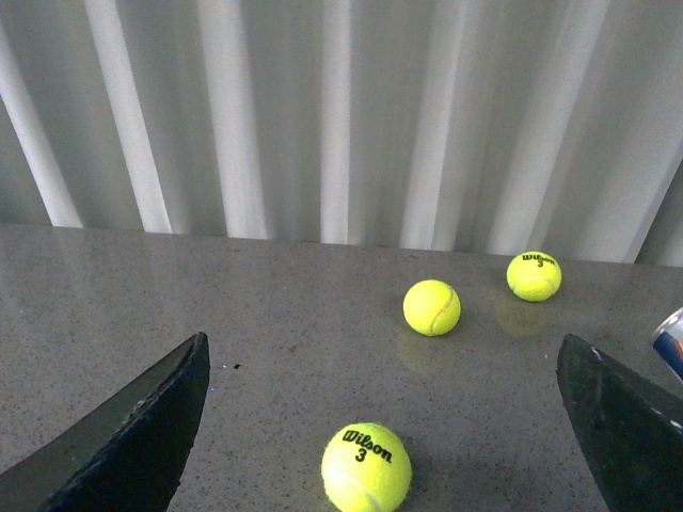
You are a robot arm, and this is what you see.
Identify the one closer to the camera: point (567, 386) or point (589, 330). Point (567, 386).
Find the depth of point (251, 280). (in mm) Around 600 mm.
Between point (263, 261) and point (589, 330), what's the distance? (in mm) Around 452 mm.
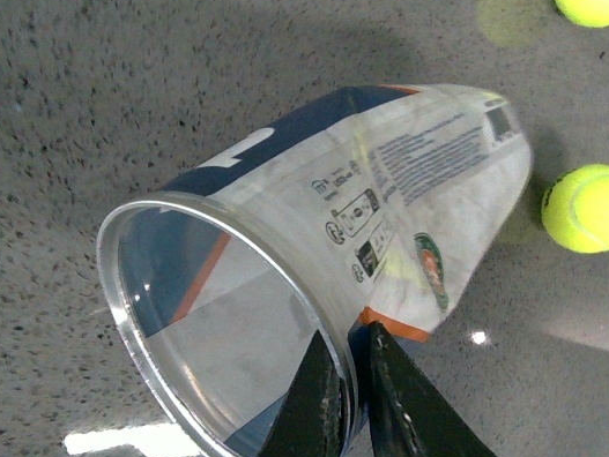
Identify the one closer to the camera: point (162, 142) or point (224, 269). Point (224, 269).
Find the depth of the tennis can @ (333, 230). (in mm) Around 108 mm.
Between point (541, 222) and the tennis can @ (333, 230), what's the distance? (in mm) Around 326 mm.
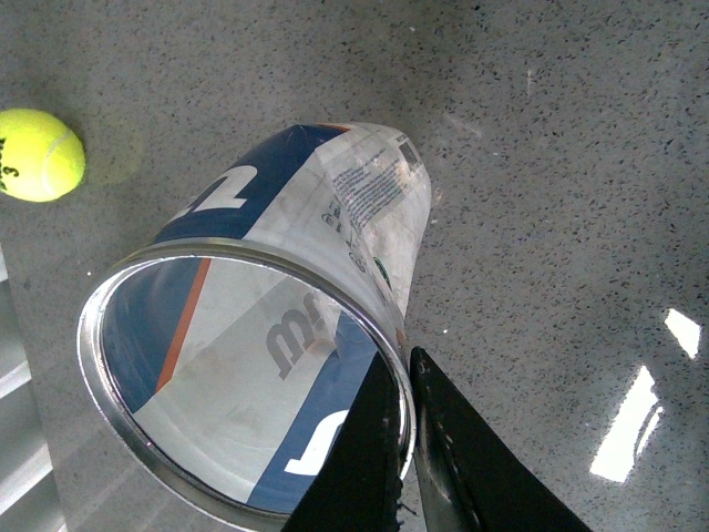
Identify the one closer to the camera: the grey speckled stone table @ (553, 132) or point (40, 479). The grey speckled stone table @ (553, 132).
Find the depth of point (546, 490). (in mm) Around 62 mm.
Between the grey speckled stone table @ (553, 132) and point (324, 262), what's the distance? (in mm) Around 218 mm.
